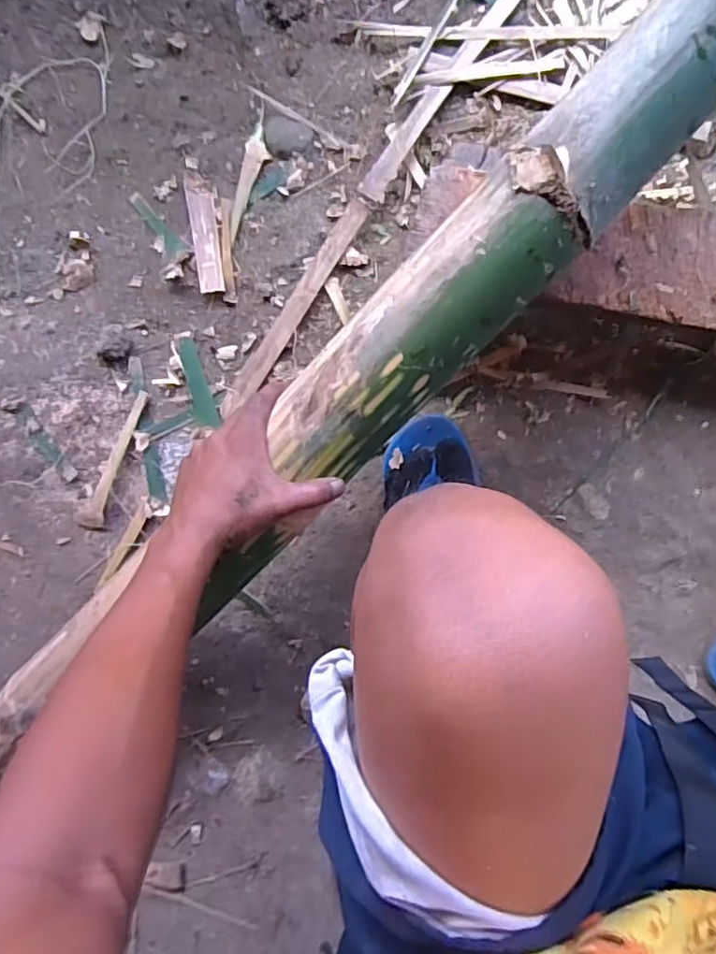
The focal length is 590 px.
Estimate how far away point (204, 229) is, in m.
0.684
